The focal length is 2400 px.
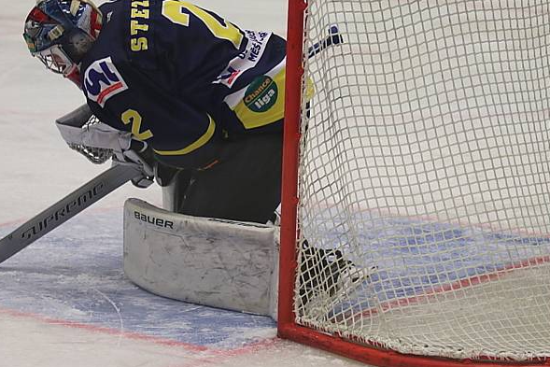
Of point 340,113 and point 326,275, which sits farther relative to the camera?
point 340,113

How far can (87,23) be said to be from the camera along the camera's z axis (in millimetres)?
6205

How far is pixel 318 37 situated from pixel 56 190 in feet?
11.0

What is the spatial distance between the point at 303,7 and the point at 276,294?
2.67ft

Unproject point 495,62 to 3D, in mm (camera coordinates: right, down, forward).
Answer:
(601, -331, 6541)

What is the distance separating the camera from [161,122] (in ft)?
20.1

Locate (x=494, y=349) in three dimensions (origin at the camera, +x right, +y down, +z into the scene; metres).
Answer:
(0.49, 0.37, 5.36)

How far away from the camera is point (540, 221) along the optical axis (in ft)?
21.3

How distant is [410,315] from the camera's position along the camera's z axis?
5785mm

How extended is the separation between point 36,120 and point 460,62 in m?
2.46

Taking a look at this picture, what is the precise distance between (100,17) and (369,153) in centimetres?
343

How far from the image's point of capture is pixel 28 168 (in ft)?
30.5

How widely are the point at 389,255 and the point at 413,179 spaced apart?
2.10 m

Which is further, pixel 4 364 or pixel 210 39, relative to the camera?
pixel 210 39

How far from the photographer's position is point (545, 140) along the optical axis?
277 inches

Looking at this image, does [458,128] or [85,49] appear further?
[458,128]

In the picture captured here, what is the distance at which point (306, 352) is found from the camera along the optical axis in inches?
215

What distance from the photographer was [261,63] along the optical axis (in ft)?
20.9

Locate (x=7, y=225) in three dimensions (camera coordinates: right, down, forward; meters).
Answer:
(-0.85, 0.13, 7.70)

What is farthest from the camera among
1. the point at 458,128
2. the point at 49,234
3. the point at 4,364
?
the point at 458,128

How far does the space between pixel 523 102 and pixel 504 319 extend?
104 cm

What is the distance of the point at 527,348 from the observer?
17.8ft

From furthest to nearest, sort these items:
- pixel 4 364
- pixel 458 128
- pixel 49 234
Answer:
1. pixel 458 128
2. pixel 49 234
3. pixel 4 364
